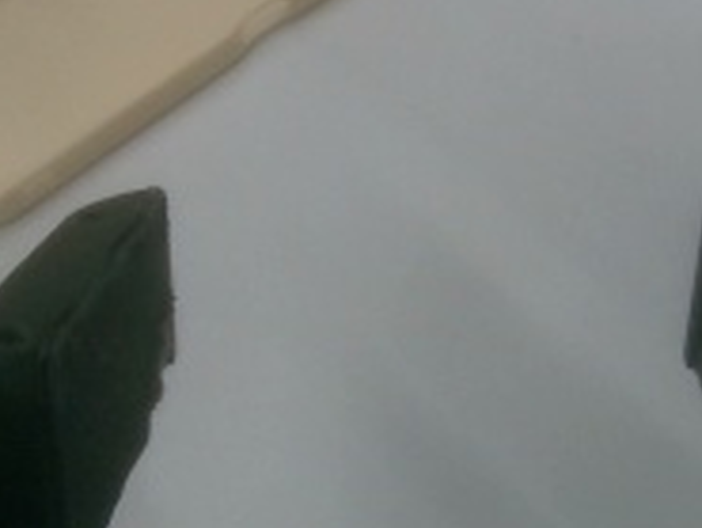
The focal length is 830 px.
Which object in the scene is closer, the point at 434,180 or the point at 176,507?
the point at 176,507

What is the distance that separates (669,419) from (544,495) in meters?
0.030

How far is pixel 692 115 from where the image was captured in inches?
8.03

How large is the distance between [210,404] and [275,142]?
0.070 m

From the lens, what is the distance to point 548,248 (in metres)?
0.193

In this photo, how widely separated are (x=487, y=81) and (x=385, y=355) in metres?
0.080

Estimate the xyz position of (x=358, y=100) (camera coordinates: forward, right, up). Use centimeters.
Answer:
(21.8, 0.2, 4.4)

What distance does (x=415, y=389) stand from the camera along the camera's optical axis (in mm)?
182

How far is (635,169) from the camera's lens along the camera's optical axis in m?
0.199

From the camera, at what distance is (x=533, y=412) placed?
176 millimetres

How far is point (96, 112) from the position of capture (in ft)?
0.740

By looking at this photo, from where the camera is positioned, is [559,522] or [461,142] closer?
[559,522]

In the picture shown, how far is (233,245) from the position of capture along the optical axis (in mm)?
203

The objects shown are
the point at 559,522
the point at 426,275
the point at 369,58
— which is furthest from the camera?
the point at 369,58

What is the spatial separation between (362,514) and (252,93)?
0.114 metres

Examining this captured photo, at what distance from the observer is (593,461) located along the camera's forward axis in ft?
0.559

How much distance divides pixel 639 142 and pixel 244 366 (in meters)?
0.110

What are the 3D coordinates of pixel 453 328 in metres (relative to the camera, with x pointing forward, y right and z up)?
(0.187, 0.023, -0.014)

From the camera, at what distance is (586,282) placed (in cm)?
18.8

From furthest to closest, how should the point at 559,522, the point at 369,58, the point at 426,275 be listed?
the point at 369,58 > the point at 426,275 > the point at 559,522

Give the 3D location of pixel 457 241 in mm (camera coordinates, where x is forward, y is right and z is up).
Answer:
(196, 25, 6)

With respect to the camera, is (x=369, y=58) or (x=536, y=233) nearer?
(x=536, y=233)
